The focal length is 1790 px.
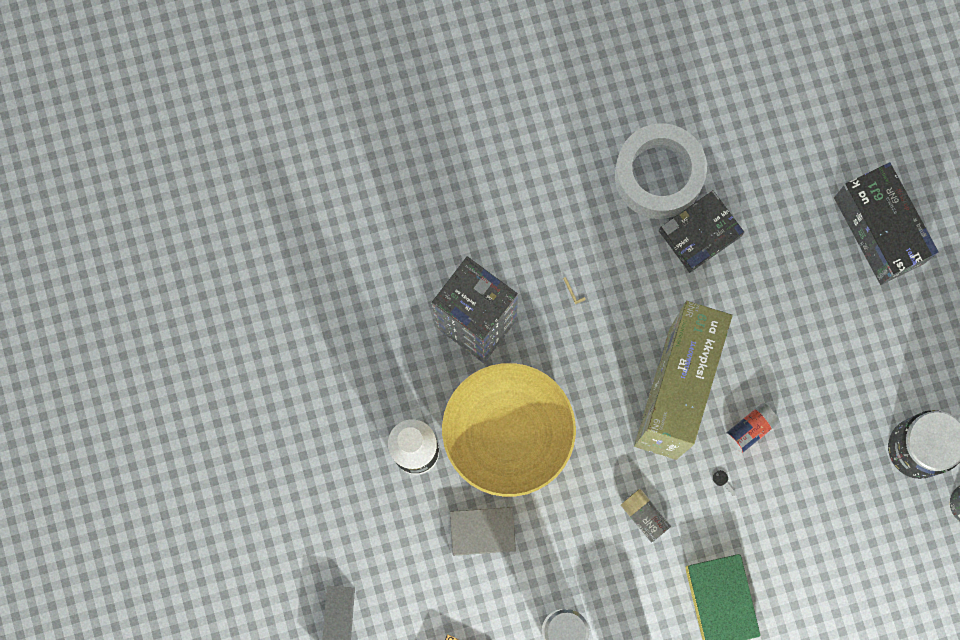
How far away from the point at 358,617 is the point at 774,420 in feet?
1.886

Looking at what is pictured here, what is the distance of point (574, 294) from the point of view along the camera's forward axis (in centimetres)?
229.5

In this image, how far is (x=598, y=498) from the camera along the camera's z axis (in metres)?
2.253

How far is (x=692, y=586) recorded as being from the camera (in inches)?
86.57

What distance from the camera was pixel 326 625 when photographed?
2.204 metres

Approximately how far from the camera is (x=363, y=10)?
7.741 feet

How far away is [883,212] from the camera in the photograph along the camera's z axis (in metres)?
2.228

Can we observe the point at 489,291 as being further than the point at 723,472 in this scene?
No

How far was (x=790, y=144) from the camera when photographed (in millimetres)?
2324

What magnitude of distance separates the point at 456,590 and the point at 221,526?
1.006 ft

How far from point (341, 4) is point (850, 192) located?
706 mm

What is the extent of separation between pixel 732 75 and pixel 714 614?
2.289 feet

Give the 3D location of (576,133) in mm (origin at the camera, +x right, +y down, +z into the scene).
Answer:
(126, -243, 2330)

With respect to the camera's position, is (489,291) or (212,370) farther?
(212,370)

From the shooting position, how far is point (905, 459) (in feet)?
7.158

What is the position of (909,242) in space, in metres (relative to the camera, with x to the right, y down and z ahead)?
(0.533, -0.096, 2.222)
